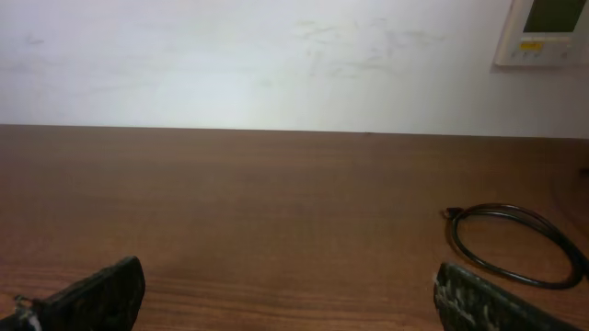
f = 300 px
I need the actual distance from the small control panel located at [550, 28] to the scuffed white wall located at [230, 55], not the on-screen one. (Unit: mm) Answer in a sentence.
They're about 562 mm apart.

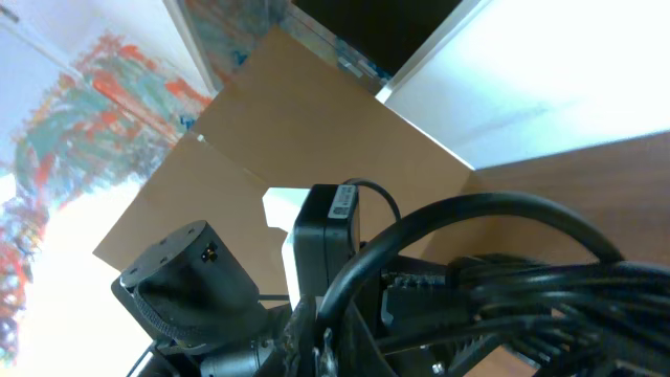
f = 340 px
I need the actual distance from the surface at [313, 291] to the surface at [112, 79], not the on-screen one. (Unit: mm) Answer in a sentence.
They're about 2766 mm apart.

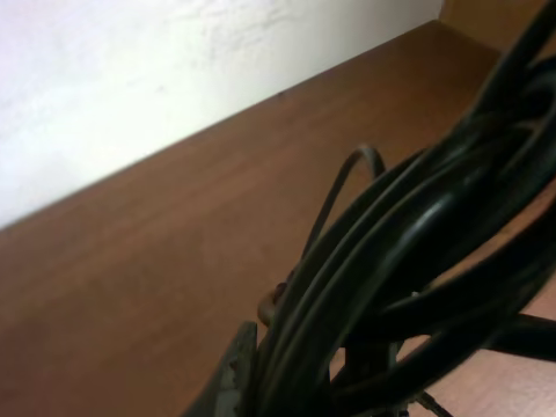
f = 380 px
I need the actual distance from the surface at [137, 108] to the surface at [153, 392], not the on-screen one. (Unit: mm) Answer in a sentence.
They're about 368 mm apart.

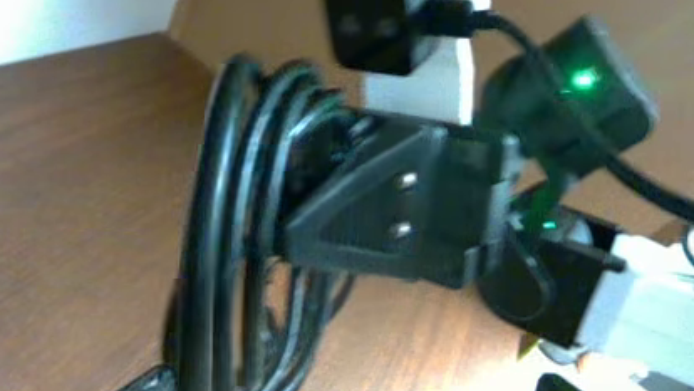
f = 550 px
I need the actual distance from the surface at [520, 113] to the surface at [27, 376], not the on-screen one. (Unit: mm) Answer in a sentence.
They're about 450 mm apart.

